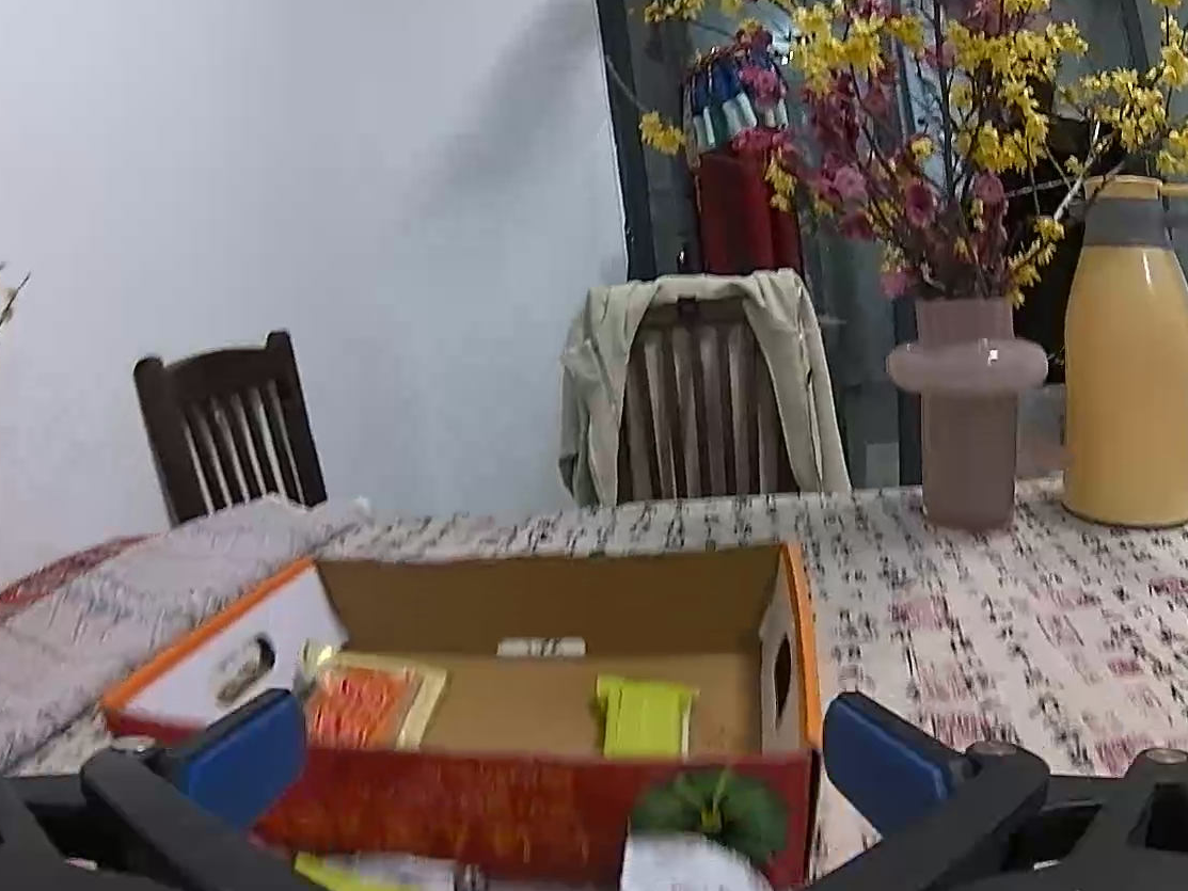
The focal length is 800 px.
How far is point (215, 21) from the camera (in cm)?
114.4
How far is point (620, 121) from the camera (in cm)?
197.3
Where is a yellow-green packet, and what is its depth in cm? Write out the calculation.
Pixel: (645, 713)
Edge pixels: (596, 715), (690, 726)
Size in the image = sqrt((690 - 596)^2 + (726 - 715)^2) = 95 px
Real size ≈ 4.8 cm
Depth = focal length * real size / size in the image = 800 * 4.8 / 95 = 40.4 cm
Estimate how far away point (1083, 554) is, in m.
0.542
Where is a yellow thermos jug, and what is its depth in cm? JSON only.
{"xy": [1130, 371], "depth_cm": 55.2}
